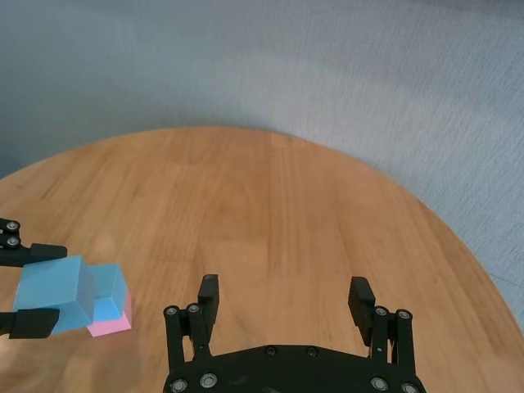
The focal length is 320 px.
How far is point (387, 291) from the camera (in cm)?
31.2
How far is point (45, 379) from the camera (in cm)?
23.6
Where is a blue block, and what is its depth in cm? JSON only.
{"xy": [60, 284], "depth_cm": 17.3}
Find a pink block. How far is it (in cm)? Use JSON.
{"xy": [115, 325], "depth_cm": 25.6}
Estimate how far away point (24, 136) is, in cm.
103.6
